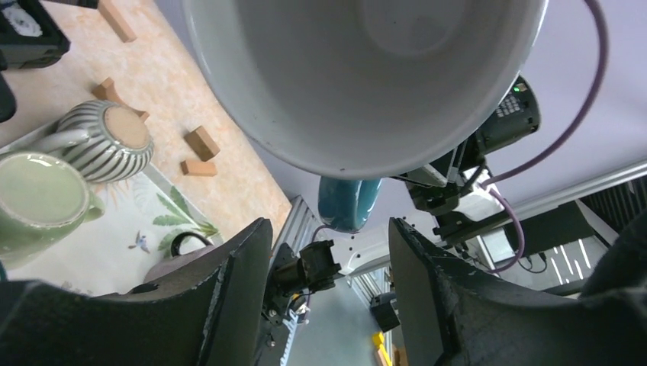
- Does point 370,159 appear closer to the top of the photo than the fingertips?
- yes
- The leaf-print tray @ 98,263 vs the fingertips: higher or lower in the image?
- lower
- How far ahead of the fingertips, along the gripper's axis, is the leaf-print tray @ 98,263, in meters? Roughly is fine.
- about 0.09 meters
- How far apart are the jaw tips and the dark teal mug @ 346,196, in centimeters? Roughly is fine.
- about 4 centimeters
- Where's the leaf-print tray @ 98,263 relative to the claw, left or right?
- left
